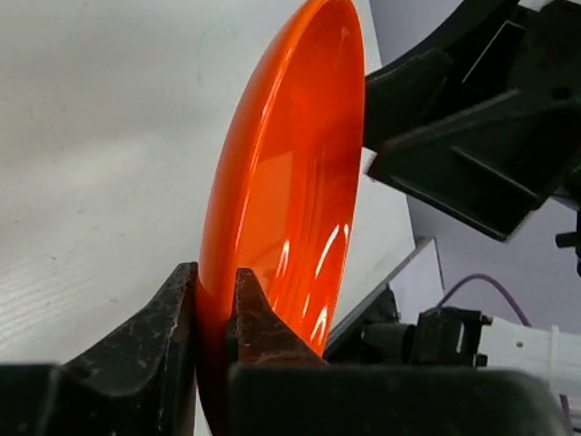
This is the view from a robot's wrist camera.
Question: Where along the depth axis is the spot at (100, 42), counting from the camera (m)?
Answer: 0.363

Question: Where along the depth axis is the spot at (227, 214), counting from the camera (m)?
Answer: 0.111

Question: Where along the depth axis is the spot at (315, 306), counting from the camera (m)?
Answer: 0.222

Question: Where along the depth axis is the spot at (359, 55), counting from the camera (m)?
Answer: 0.201

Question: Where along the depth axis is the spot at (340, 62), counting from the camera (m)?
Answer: 0.195

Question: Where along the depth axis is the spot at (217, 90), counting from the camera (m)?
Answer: 0.467

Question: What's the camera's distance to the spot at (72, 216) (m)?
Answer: 0.336

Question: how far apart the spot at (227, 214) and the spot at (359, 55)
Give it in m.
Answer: 0.115

